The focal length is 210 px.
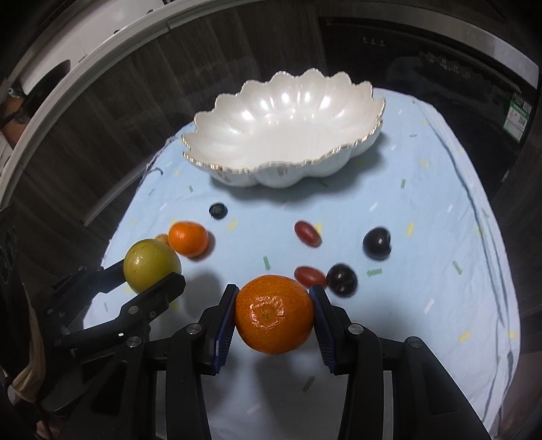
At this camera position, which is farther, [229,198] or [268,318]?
[229,198]

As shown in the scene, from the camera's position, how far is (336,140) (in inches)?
10.27

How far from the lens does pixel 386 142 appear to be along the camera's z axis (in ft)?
0.80

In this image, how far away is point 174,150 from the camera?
0.37 m

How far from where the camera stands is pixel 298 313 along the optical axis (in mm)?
95

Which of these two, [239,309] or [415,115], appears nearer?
[239,309]

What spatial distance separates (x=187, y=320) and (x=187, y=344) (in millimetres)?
143

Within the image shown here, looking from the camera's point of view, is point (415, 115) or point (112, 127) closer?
point (415, 115)

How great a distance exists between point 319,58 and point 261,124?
44.3 cm

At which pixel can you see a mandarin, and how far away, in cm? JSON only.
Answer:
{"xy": [274, 314], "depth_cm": 9.3}

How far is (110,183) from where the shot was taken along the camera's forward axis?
49.1 cm

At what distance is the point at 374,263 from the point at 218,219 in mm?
182

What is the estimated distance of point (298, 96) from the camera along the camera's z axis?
317mm

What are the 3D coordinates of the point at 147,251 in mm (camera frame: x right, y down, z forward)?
(-89, 13, 129)

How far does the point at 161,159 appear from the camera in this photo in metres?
0.37

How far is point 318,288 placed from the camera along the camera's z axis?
0.11 metres

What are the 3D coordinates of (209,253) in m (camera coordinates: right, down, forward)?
(-0.073, 0.022, 0.227)

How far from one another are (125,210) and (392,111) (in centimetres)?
79.5
